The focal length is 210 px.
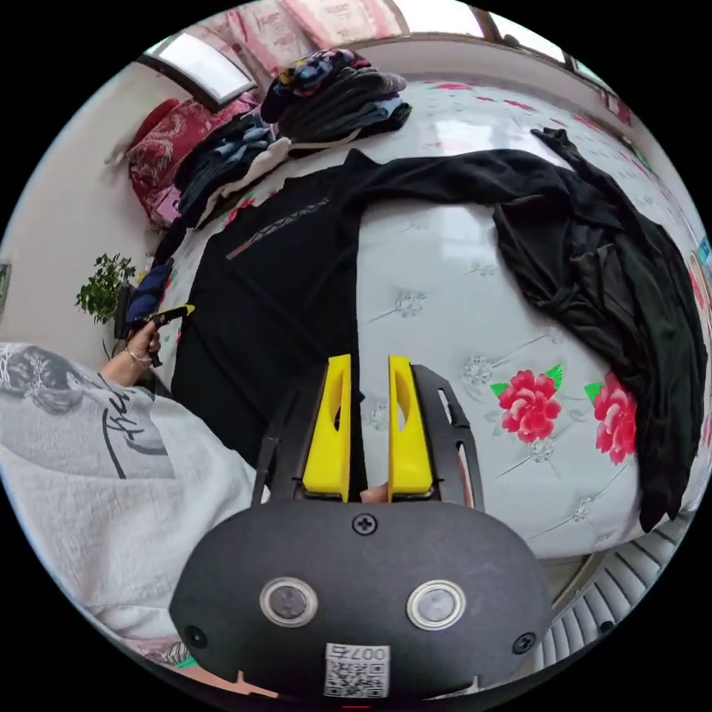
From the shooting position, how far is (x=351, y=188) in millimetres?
351

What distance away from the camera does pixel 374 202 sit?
341 mm

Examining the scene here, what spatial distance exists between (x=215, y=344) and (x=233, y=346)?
0.08 metres

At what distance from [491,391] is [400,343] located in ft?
0.44

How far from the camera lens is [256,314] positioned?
371mm

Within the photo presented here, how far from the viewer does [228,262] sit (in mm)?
473

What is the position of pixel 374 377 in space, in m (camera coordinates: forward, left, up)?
(0.280, -0.023, -0.018)

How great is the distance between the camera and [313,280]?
0.34 m

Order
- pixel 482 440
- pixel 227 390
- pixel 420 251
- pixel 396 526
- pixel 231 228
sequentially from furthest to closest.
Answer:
pixel 231 228, pixel 227 390, pixel 420 251, pixel 482 440, pixel 396 526

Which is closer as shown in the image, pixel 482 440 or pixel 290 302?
pixel 482 440

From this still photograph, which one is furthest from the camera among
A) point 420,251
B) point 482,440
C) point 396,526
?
point 420,251

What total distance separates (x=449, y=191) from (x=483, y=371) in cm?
32.9

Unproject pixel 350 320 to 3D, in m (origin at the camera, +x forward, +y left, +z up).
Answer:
(0.300, 0.010, 0.064)

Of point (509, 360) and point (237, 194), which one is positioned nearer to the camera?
point (509, 360)

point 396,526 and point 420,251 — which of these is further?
point 420,251

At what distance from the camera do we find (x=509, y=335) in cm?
22.8

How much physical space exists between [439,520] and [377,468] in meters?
0.23

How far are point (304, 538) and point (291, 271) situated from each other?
1.317 feet

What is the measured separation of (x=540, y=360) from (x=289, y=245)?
0.48 meters

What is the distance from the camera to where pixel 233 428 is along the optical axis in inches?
14.18

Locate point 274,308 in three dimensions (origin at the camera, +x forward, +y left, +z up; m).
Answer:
(0.356, 0.151, 0.102)

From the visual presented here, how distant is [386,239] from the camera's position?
316 mm

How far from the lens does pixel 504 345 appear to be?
22.8 cm
